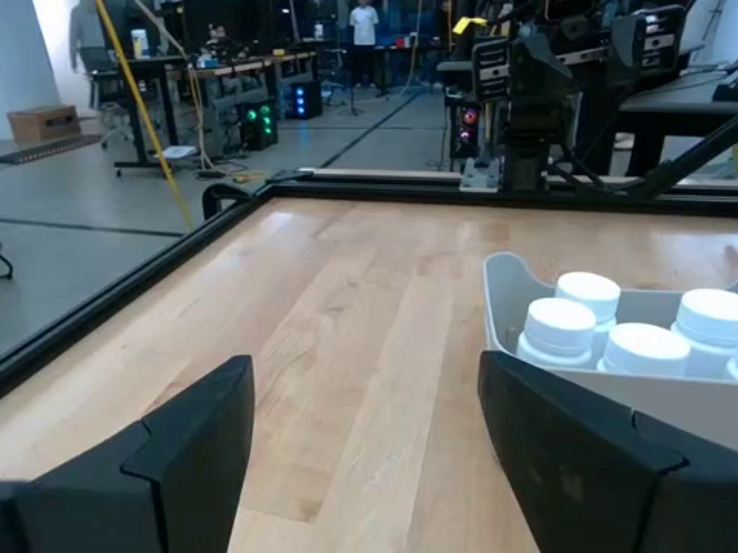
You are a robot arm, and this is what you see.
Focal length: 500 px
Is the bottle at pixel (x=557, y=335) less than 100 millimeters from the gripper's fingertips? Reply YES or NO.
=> NO.
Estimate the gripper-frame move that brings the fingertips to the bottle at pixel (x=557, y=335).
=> Right 121 millimeters / down 66 millimeters / forward 151 millimeters.
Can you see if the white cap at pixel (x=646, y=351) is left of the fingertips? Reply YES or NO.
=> NO.
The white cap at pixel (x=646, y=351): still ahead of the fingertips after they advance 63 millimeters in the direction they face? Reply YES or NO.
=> YES.
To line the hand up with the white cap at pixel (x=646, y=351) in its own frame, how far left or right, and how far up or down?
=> Right 155 millimeters / down 62 millimeters.
